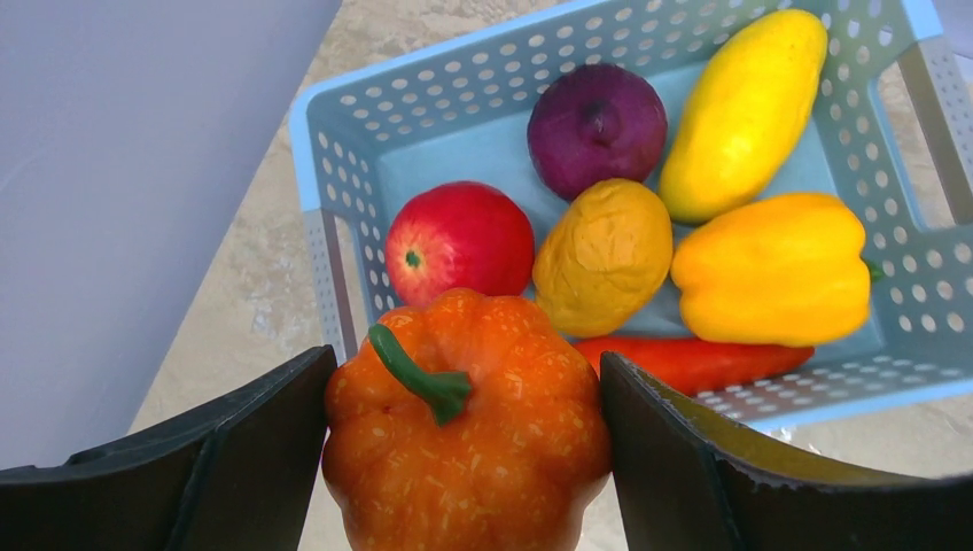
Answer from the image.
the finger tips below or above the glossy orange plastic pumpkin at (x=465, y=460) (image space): above
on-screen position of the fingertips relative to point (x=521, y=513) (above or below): above
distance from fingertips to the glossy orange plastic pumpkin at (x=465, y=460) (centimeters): 4.6
